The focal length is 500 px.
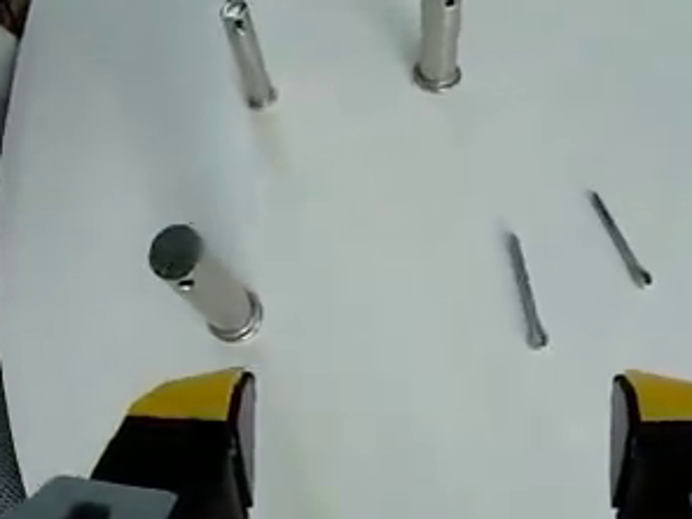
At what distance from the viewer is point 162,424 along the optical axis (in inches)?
3.56

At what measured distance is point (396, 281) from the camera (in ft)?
0.687

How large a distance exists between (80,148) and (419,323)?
21.5 centimetres

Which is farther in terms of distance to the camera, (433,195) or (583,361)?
(433,195)

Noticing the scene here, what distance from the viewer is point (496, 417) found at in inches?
7.15

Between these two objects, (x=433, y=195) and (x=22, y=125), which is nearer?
(x=433, y=195)

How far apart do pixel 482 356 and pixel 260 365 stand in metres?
0.089

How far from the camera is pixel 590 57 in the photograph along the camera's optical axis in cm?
25.3

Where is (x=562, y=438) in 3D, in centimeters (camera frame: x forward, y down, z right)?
(17.4, 7.4, 8.1)

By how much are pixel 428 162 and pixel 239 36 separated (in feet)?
0.358

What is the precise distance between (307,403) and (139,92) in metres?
0.207

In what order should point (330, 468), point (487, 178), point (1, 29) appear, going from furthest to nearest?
point (1, 29)
point (487, 178)
point (330, 468)

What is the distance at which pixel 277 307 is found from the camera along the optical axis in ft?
0.689

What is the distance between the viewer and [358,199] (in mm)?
228

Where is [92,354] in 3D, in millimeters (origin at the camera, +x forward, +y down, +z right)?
(207, 49, -118)

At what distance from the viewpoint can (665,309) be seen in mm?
188

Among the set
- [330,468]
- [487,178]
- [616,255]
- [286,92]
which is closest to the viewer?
[330,468]

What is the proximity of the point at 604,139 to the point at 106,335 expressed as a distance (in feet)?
0.870

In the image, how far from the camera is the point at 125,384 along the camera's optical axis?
0.201 m

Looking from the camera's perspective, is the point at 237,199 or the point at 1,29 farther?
the point at 1,29

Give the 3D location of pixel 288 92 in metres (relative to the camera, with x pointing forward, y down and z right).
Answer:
(0.260, -0.090, -0.033)

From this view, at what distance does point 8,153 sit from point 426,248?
0.270 meters

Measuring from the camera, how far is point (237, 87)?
266 mm
